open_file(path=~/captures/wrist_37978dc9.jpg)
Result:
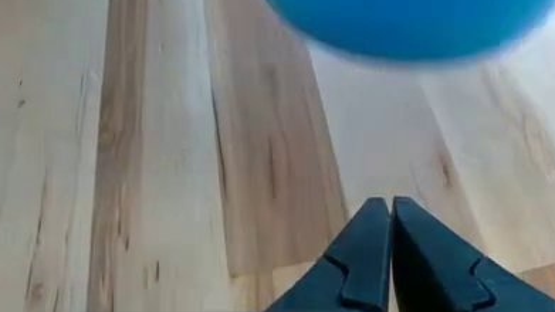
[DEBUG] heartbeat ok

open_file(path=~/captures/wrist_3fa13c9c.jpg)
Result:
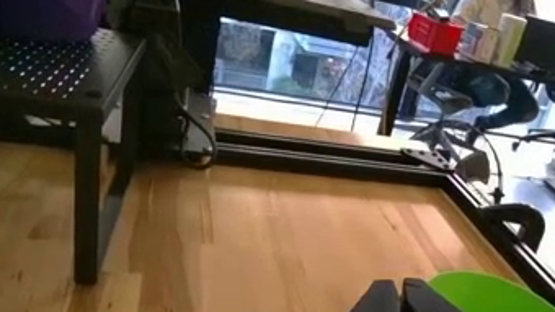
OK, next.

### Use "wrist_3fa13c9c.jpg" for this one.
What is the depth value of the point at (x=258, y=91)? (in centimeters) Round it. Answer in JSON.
{"answer_cm": 352}

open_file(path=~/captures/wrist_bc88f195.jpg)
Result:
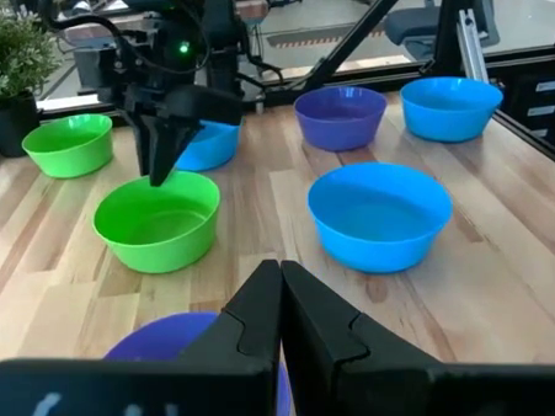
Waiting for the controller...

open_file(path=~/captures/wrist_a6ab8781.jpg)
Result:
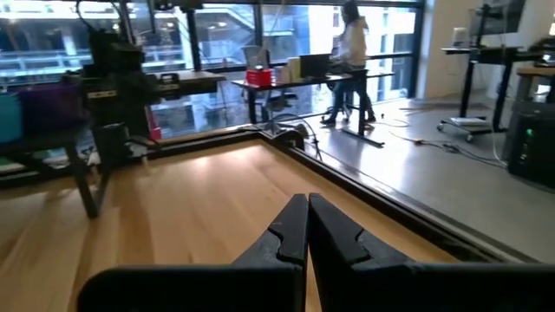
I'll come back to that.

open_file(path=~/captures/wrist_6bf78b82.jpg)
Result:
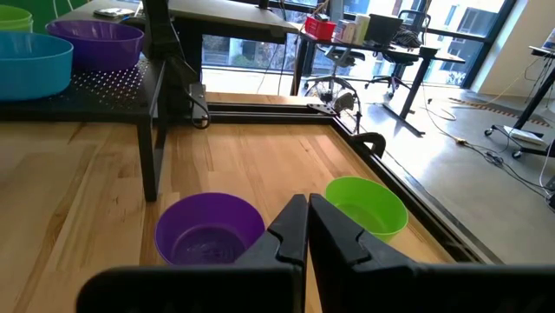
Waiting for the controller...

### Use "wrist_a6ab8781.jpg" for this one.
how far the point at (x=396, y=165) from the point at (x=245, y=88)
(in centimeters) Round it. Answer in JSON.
{"answer_cm": 160}

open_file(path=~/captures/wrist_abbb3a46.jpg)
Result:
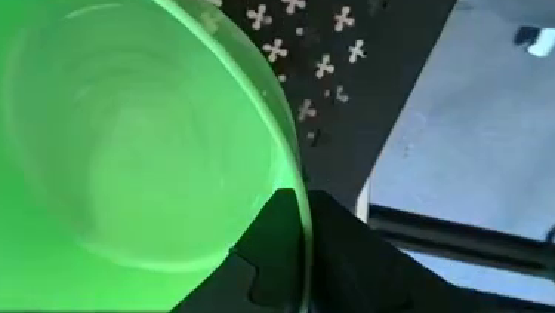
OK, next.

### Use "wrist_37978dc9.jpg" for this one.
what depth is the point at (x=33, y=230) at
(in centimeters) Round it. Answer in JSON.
{"answer_cm": 17}

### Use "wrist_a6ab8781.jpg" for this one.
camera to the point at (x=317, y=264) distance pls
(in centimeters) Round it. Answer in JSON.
{"answer_cm": 9}

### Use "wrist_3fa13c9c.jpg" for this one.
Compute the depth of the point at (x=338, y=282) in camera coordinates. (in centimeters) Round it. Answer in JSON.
{"answer_cm": 45}

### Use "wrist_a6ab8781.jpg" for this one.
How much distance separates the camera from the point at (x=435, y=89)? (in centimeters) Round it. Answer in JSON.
{"answer_cm": 504}

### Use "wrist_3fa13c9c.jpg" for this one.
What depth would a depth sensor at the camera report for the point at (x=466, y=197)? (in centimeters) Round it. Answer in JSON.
{"answer_cm": 64}

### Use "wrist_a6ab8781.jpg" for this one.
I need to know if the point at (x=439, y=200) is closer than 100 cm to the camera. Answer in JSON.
{"answer": false}

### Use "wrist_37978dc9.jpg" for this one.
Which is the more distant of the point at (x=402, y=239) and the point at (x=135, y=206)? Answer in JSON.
{"answer": "point at (x=135, y=206)"}

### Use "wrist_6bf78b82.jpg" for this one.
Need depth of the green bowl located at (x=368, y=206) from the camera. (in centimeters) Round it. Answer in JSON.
{"answer_cm": 44}

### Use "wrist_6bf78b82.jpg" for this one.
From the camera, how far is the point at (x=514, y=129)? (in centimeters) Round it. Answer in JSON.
{"answer_cm": 321}

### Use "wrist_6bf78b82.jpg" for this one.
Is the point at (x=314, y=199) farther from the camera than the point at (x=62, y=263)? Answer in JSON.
{"answer": false}

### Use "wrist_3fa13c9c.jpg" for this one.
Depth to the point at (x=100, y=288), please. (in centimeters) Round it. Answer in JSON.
{"answer_cm": 39}

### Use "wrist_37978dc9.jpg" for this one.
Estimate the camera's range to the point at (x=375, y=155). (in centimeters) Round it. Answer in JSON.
{"answer_cm": 17}

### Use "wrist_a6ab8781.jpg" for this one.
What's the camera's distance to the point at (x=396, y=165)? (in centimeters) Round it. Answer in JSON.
{"answer_cm": 270}

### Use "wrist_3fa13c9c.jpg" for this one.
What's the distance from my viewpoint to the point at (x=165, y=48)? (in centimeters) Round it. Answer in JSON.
{"answer_cm": 57}

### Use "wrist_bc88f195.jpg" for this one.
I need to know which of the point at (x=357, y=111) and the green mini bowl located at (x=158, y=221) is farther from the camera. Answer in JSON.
{"answer": "point at (x=357, y=111)"}

